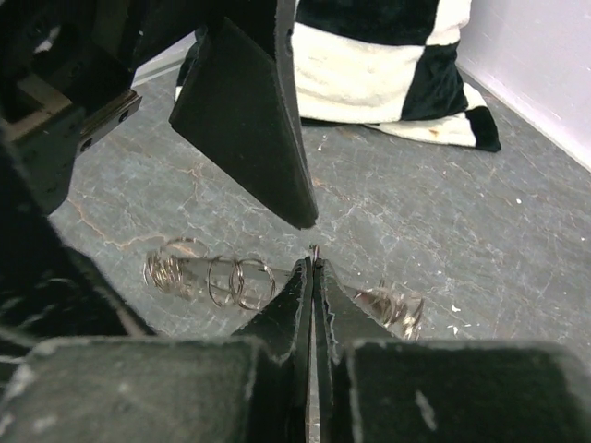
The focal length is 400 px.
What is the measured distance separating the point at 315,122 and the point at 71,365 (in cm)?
55.3

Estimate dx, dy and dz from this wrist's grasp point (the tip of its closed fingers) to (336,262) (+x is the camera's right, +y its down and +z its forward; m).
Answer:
(0.041, 0.030, 0.312)

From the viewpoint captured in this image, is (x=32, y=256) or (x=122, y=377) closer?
(x=122, y=377)

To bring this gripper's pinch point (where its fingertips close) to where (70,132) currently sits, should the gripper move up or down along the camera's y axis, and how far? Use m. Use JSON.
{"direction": "up", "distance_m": 0.040}

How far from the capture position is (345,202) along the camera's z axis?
504mm

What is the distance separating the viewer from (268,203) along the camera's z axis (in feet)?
0.60

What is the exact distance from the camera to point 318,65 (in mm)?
489

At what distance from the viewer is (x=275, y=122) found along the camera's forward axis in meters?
0.15

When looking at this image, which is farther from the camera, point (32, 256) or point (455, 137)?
point (455, 137)

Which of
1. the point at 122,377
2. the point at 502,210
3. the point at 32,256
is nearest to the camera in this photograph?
the point at 122,377

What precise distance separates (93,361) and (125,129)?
0.54 meters

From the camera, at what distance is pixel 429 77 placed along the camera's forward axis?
51.1 cm

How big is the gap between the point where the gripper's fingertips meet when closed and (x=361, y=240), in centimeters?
33.8

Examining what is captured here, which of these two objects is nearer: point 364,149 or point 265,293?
point 265,293

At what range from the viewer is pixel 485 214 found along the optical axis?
0.52 metres

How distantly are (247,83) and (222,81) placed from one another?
0.44 inches

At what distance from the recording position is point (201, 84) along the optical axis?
0.15m

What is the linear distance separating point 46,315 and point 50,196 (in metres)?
0.06

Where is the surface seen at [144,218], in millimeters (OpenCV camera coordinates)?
(-170, -4, 463)

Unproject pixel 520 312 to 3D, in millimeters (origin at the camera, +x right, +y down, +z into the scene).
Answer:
(267, 108, 456)

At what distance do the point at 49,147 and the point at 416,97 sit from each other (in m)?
0.50

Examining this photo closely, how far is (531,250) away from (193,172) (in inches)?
17.48

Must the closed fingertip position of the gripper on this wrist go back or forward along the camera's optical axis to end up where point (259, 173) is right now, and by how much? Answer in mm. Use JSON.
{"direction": "forward", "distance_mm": 23}

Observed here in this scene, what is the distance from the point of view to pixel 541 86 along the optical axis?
0.61 m

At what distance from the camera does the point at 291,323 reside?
0.09m

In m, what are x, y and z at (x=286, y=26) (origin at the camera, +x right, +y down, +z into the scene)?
(-0.003, -0.064, 0.131)

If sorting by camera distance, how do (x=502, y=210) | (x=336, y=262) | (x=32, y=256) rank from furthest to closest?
(x=502, y=210), (x=336, y=262), (x=32, y=256)
